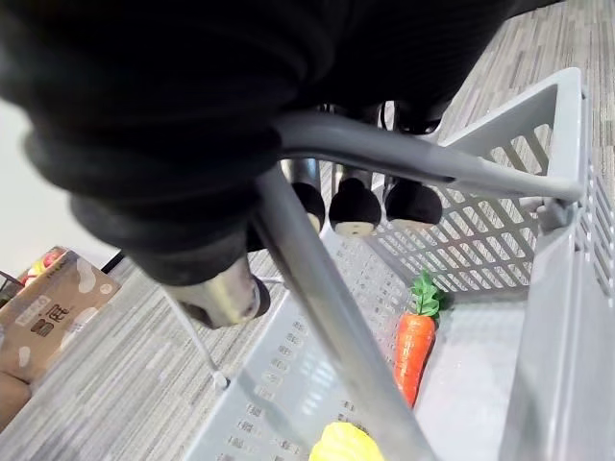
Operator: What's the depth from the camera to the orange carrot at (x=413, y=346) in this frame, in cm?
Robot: Roughly 33.7 centimeters.
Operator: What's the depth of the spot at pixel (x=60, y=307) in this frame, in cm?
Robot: Roughly 137.4 centimeters.
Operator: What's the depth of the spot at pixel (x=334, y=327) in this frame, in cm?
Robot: Roughly 7.5 centimeters.
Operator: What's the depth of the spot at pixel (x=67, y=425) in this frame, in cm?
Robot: Roughly 103.0 centimeters.
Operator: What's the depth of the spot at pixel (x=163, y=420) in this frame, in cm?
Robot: Roughly 85.9 centimeters.
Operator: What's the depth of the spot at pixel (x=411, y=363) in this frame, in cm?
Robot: Roughly 32.9 centimeters.
